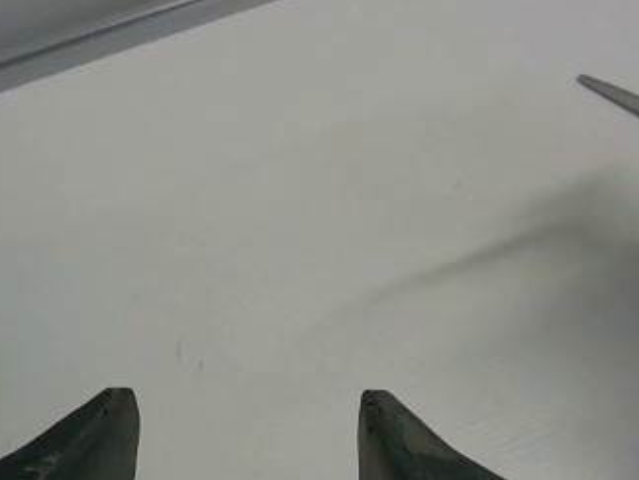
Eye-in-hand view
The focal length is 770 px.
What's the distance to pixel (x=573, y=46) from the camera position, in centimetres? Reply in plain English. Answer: The range from the camera to pixel (x=573, y=46) is 49.8 cm.
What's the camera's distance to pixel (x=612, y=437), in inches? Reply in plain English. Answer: From the lens, pixel (x=612, y=437) is about 14.2 in away.
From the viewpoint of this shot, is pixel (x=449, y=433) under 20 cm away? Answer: no
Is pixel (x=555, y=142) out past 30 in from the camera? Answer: no
